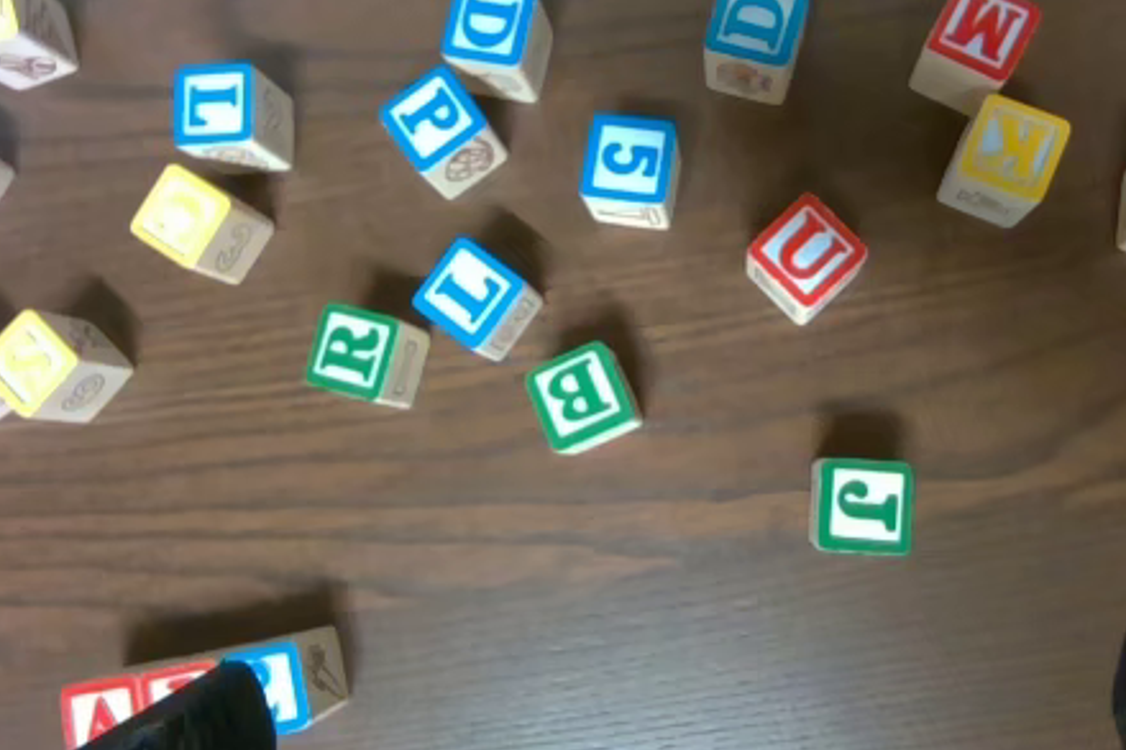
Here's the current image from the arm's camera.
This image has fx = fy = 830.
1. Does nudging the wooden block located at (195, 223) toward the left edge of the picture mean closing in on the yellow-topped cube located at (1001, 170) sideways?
no
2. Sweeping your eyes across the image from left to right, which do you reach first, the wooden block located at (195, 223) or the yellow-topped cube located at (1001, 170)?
the wooden block
